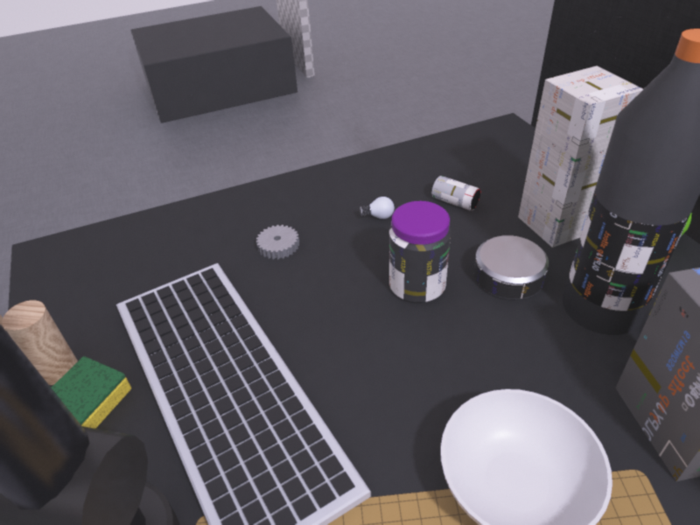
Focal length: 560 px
Is the spot at [636, 62] more distant from the camera than 50 cm?
yes
Is the battery at [456, 192] more distant from the camera than 150 cm?
no
Is the jar at [419, 251] more distant from the camera than 30 cm?
yes
Is the spot at [553, 217] more distant from the camera than 40 cm?
yes
Is the keyboard at [237, 409] more distant from the camera than 30 cm?
yes
Is the spot at [213, 370] more distant from the camera than 33 cm?
yes
How far does the spot at [261, 487] lie from the point of view of this shot? Answer in centimetres.
around 48.6 cm
What's the distance to the can at [510, 267] from the camera position? Answer in centimetres.
around 65.4 cm
